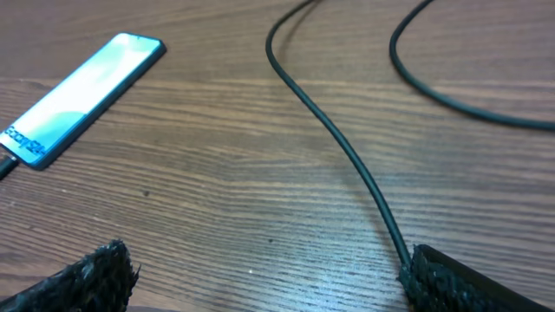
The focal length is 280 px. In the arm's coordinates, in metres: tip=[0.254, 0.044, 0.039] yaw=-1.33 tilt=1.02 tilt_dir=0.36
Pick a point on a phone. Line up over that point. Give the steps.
Phone: at (50, 125)
Going straight down, the gripper lands at: (294, 283)
Error right in the picture ≈ -0.209 m
Error up in the picture ≈ 0.127 m
Picture right, in the arm's axes = (cos(yaw), sin(yaw)) = (cos(-1.33), sin(-1.33)) = (0.238, -0.971)
Picture up, in the arm's axes = (-sin(yaw), cos(yaw)) = (0.971, 0.238)
Move = error right · picture right + error up · picture up = -0.209 · (0.238, -0.971) + 0.127 · (0.971, 0.238) = (0.074, 0.233) m
Target = tip + move = (0.254, 0.044) + (0.074, 0.233) = (0.328, 0.277) m
Length of the move = √(0.074² + 0.233²) = 0.244 m
Lined up before the move (within 0.02 m)? 0.244 ≥ 0.02, so no
